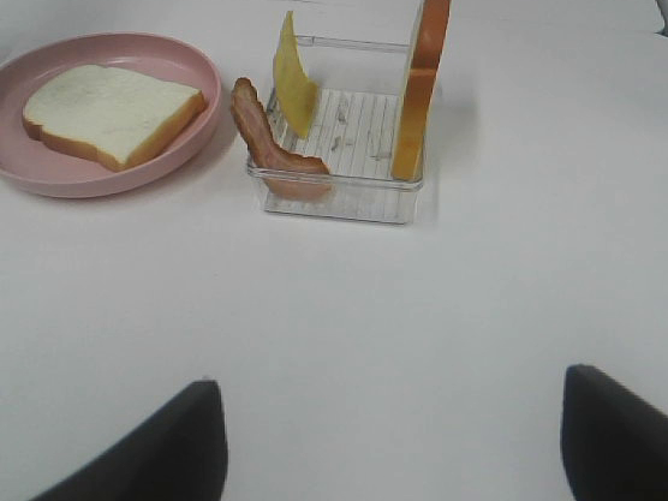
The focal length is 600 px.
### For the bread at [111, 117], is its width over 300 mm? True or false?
False

